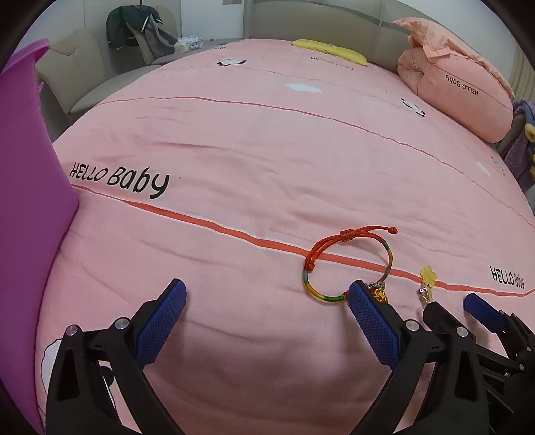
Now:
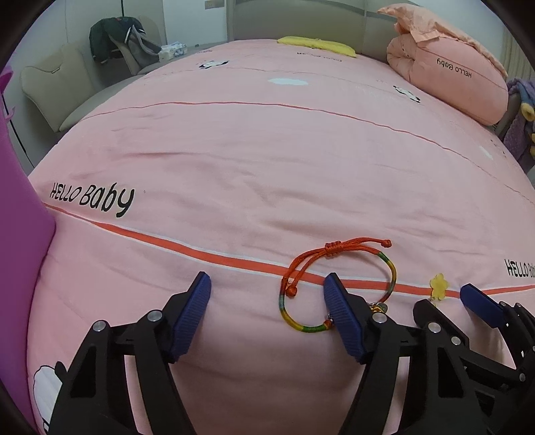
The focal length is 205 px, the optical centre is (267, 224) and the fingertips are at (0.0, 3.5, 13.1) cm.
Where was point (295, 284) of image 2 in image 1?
[313, 261]
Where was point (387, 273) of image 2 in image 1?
[385, 259]
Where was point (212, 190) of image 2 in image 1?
[242, 182]
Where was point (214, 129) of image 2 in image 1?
[238, 128]
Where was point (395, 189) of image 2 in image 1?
[393, 194]
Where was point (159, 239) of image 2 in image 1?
[196, 219]
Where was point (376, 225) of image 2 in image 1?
[373, 221]
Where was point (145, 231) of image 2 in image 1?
[182, 212]
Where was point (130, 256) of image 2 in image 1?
[167, 233]
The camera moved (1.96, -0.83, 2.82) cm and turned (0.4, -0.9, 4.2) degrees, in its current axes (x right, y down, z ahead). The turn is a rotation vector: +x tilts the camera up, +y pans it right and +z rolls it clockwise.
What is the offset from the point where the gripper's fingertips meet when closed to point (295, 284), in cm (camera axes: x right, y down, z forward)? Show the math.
Same point in image 1: (313, 261)
Lens distortion: small
Corrected for the turn = (313, 261) rotated by (-0.4, 0.9, -4.2) degrees = (319, 259)
Parallax in y = 259 - 284 = -25 px
Pixels from centre = 259 - 224 = 35 px
Depth = (focal length × move down - pixels from centre × move ahead) / parallax = (205 × (-0.83) - 35 × 2.82) / (-25) = (-170.15 - 98.7) / (-25) = -268.85 / (-25) = 10.8 cm
Right of the camera = (x - centre x) × depth / focal length = (295 - 267) × 10.8 / 205 = 1.5 cm
Down from the camera = (y - centre y) × depth / focal length = (284 - 224) × 10.8 / 205 = 3.2 cm
Offset = (right, down, depth) - fingertips = (1.5, 3.2, 10.8) - (0.0, 3.5, 13.1) = (1.5, -0.3, -2.3) cm
Between the fingers? yes
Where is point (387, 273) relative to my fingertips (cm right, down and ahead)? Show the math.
Same point in image 1: (385, 259)
Lens distortion: too large to triangulate
Depth ≈ 11.3 cm
Right of the camera ≈ 7.7 cm
Down from the camera ≈ 3.2 cm
Offset = (right, down, depth) - fingertips = (7.7, 3.2, 11.3) - (0.0, 3.5, 13.1) = (7.7, -0.3, -1.8) cm
Between the fingers? no
